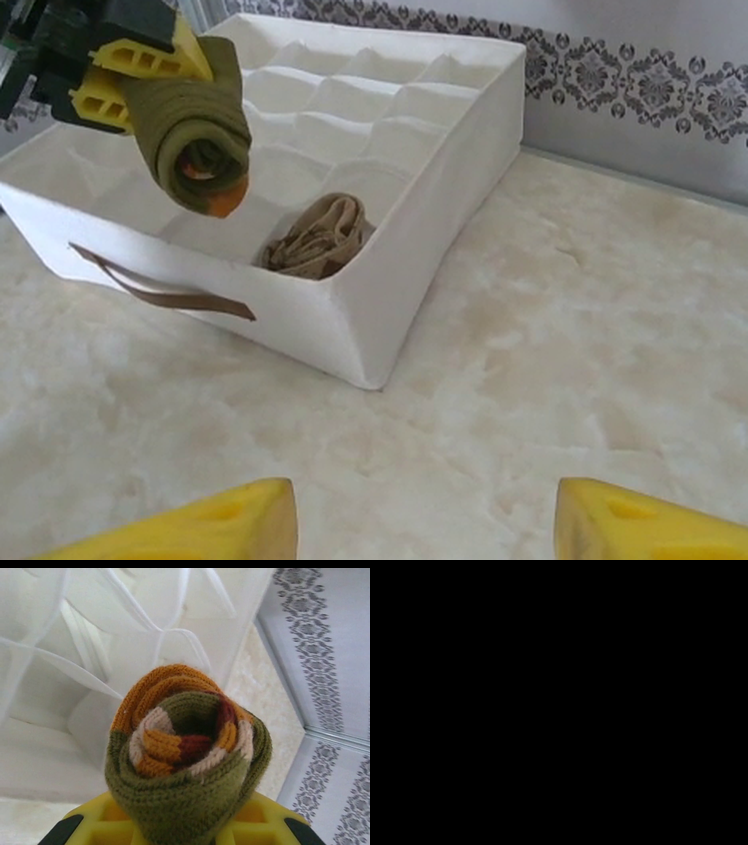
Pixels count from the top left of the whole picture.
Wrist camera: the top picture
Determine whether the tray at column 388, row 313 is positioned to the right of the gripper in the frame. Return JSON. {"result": false}
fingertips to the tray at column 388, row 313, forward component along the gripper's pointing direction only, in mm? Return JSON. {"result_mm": 287}
